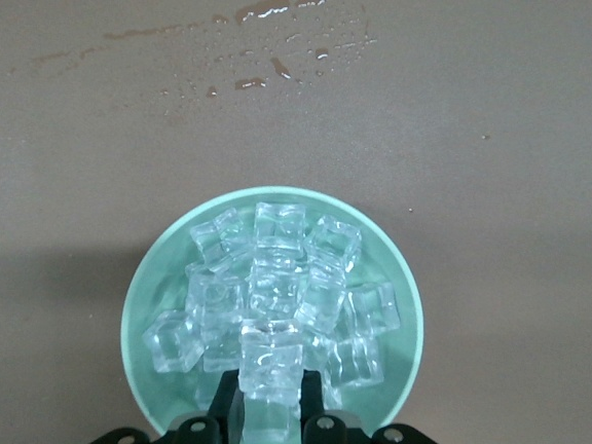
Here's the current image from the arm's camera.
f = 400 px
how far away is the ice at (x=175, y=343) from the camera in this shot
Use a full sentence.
The estimated depth of the ice at (x=175, y=343) from the camera is 7.3 inches.
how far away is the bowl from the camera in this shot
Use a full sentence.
The estimated depth of the bowl from the camera is 7.0 inches.
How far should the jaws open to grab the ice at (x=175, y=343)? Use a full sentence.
From the image, the width of the ice at (x=175, y=343) is estimated at 0.9 inches.
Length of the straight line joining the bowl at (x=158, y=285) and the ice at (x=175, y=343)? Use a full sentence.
The ice at (x=175, y=343) lies at a distance from the bowl at (x=158, y=285) of about 1.1 inches.
